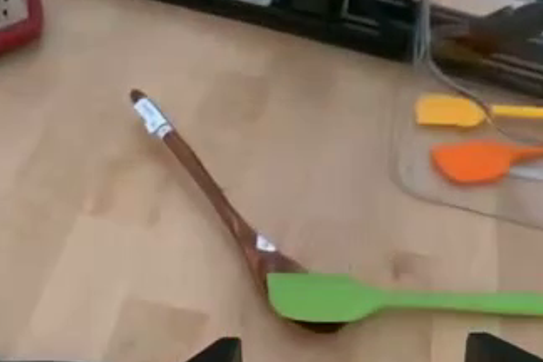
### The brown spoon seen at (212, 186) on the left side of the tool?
yes

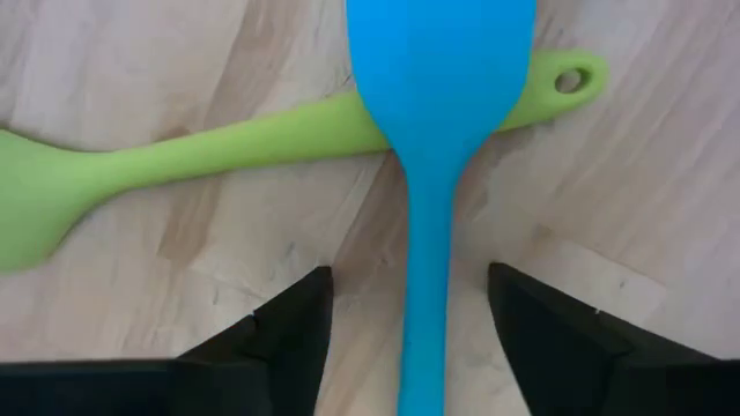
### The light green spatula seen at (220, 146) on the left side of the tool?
yes

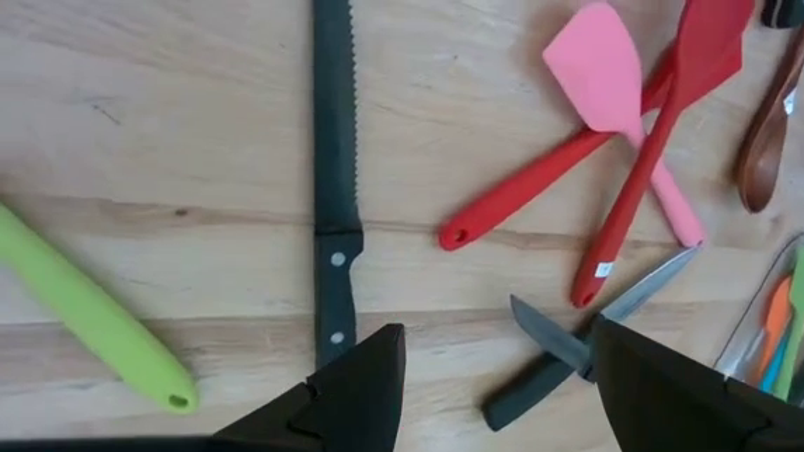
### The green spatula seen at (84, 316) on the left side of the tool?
yes

